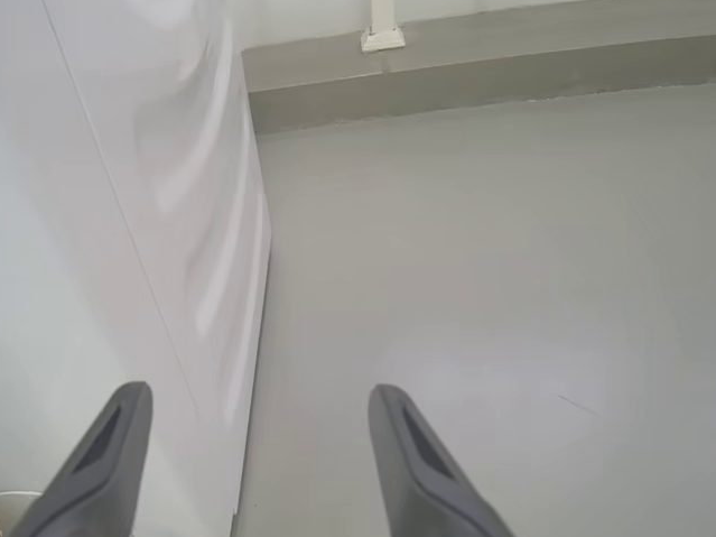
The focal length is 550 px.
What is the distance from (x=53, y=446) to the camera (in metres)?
0.26

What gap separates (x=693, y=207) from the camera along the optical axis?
2.418ft

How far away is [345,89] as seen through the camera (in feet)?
3.24

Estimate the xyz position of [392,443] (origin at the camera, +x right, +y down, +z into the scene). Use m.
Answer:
(0.006, 0.029, 0.091)

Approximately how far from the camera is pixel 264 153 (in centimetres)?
97.2

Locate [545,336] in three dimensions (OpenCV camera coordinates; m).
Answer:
(0.178, 0.069, 0.577)

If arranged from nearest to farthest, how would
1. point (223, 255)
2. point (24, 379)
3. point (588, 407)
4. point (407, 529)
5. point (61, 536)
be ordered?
1. point (61, 536)
2. point (407, 529)
3. point (24, 379)
4. point (223, 255)
5. point (588, 407)

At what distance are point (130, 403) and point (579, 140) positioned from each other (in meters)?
0.90

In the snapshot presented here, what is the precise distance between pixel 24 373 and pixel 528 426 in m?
0.41

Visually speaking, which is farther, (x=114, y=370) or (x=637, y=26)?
(x=637, y=26)

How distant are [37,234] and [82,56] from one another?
7.8 cm

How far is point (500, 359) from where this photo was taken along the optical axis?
558mm

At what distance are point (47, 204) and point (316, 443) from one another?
1.174ft

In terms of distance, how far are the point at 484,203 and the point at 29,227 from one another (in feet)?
2.18

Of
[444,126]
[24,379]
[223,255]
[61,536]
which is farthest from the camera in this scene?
[444,126]

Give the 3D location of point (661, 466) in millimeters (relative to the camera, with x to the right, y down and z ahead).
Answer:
(233, 155, 457)

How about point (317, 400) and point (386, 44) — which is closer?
point (317, 400)

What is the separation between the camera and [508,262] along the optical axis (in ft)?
2.22

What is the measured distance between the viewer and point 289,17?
43.76 inches

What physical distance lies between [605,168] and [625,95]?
0.23 meters

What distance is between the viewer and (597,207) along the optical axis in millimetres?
751

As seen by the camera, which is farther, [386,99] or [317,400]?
[386,99]

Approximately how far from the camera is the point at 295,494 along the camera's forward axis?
44.0 centimetres
